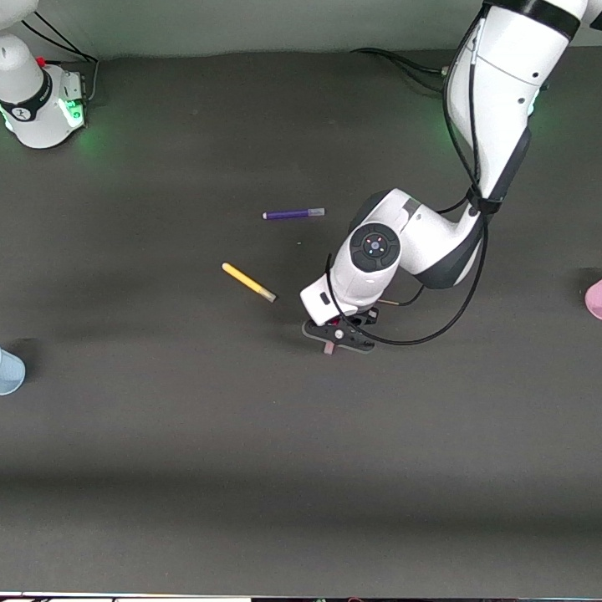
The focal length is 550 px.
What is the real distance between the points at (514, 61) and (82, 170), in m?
0.926
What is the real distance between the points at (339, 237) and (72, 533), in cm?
77.0
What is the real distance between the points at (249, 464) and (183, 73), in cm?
92.5
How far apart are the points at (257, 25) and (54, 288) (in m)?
0.760
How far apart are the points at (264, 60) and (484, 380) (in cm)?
88.7
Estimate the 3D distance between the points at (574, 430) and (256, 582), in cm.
63.6
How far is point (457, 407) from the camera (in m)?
1.021
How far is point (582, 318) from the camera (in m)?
1.071
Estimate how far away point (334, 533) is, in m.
0.957
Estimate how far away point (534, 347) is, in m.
1.052
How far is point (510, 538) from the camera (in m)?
0.941
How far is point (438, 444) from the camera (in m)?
1.001
